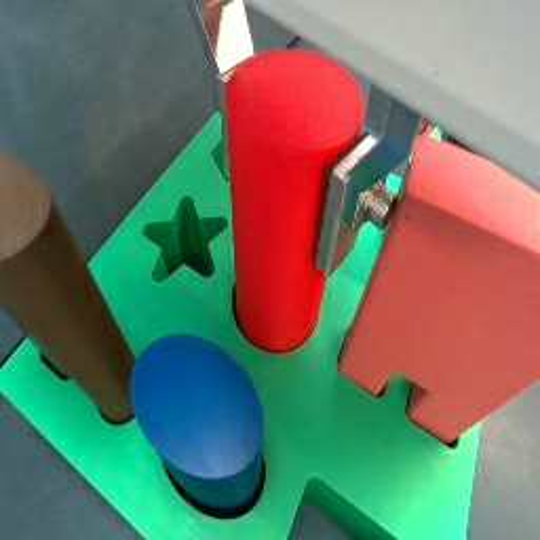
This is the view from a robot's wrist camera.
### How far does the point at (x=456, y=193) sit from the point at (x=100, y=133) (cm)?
25.6

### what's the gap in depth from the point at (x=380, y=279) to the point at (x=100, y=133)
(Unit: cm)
13.3

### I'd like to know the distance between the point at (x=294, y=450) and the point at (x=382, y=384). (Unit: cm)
5.1

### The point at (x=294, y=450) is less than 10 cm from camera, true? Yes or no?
No

